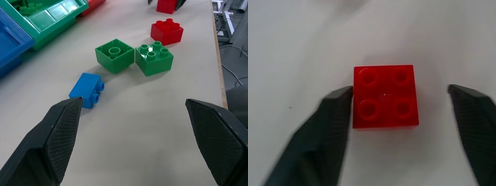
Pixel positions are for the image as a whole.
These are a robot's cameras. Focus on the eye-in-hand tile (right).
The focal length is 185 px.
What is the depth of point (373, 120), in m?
0.09
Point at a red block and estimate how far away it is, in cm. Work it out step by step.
Position in the image: (384, 96)
Opposite edges: (353, 97), (416, 95)
Size in the image = sqrt((416 - 353)^2 + (97 - 95)^2) = 63 px
Physical size ≈ 3.1 cm
Distance = focal length * physical size / size in the image = 185 * 3.1 / 63 = 9.1 cm
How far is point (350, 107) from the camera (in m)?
0.09
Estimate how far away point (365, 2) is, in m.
0.13
